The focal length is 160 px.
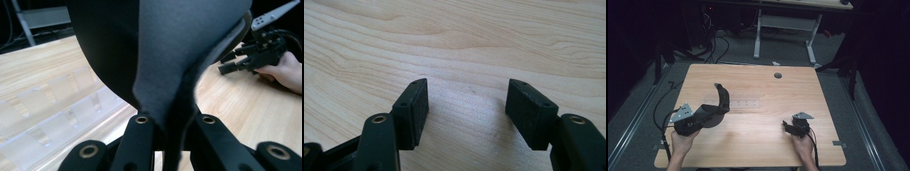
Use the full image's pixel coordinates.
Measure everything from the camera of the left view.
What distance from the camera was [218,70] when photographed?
0.496 metres

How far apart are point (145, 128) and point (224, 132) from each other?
33mm

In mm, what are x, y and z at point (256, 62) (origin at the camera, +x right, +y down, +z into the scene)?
(258, -57, 388)

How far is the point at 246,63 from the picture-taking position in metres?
0.401

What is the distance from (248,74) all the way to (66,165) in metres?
0.541

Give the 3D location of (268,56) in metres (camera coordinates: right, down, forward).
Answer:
(0.281, -0.070, 0.380)

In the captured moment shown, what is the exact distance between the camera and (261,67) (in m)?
0.392

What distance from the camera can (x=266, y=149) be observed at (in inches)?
2.22

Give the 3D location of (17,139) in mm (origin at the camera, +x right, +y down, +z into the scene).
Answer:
(-177, 72, 208)

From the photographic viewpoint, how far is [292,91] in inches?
16.00

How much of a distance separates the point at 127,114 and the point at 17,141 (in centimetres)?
16.5

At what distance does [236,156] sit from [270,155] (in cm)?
1.2

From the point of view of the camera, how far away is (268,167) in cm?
5.2

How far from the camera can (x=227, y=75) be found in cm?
47.2

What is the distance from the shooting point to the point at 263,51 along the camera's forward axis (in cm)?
38.2

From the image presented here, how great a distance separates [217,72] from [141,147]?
479 mm

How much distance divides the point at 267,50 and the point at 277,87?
0.400 feet

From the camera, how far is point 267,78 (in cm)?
45.2
